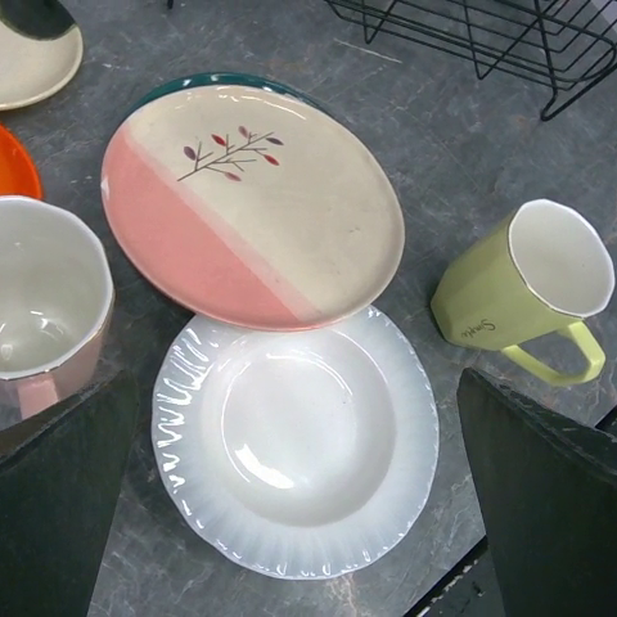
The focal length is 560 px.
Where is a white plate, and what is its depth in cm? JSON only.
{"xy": [297, 420], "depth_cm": 36.4}
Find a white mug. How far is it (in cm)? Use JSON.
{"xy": [5, 282], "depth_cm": 29.1}
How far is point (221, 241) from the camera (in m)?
0.357
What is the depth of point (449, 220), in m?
0.482
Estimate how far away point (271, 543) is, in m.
0.307
